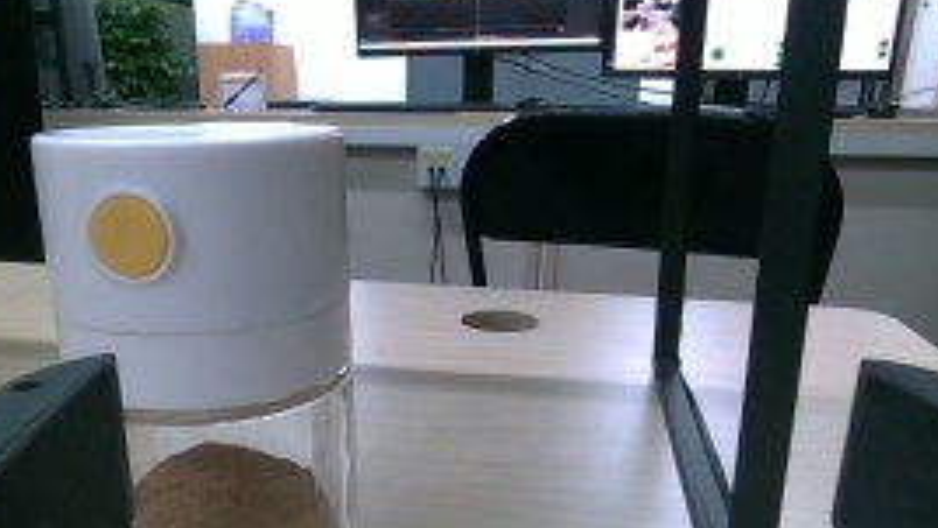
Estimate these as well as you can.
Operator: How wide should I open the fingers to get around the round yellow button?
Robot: 14 mm
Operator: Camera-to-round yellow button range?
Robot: 127 mm
